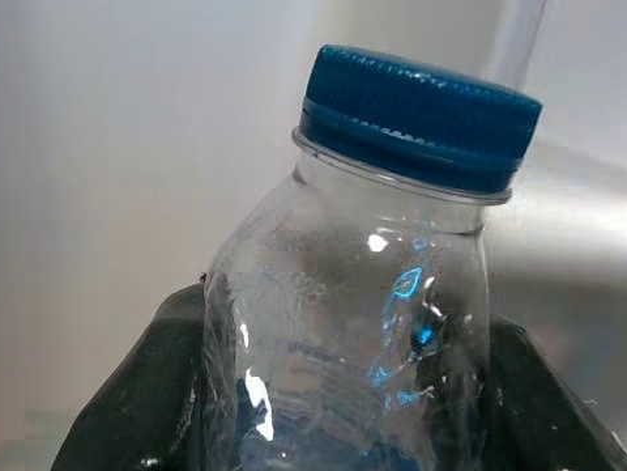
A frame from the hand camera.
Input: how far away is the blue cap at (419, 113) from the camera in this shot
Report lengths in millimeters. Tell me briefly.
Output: Relative to the camera, the blue cap at (419, 113) sits at a depth of 63 millimeters.
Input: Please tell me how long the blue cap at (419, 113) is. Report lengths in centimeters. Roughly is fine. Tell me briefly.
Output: At full length, the blue cap at (419, 113) measures close to 3 centimeters.
